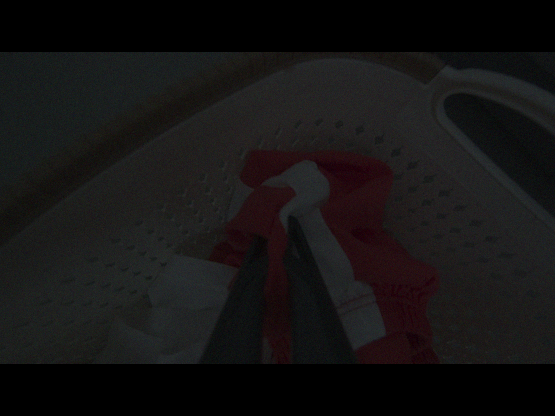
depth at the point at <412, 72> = 5.2 inches
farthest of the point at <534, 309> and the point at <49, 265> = the point at <534, 309>
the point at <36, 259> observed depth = 4.2 inches
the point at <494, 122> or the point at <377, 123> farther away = the point at <494, 122>
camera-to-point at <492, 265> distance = 6.2 inches
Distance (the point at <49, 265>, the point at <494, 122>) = 16.0 inches
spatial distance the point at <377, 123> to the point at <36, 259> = 7.2 inches
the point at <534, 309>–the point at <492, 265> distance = 1.2 inches
